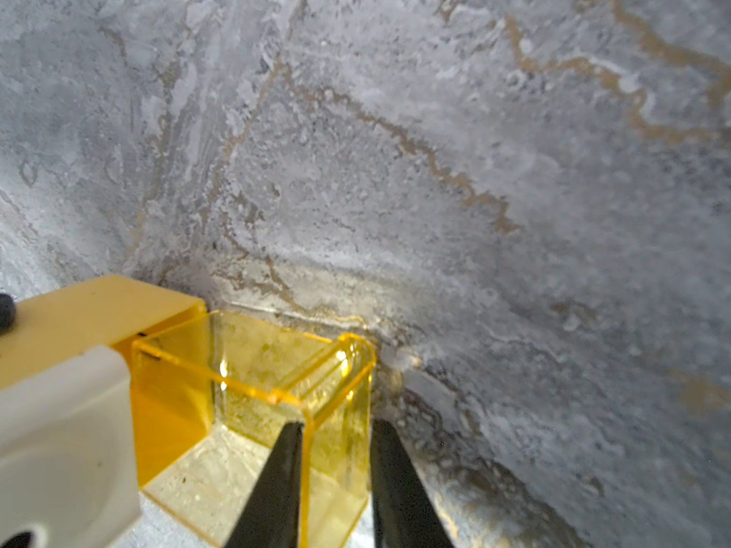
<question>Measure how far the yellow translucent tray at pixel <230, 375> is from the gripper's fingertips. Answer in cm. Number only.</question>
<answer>3.2</answer>
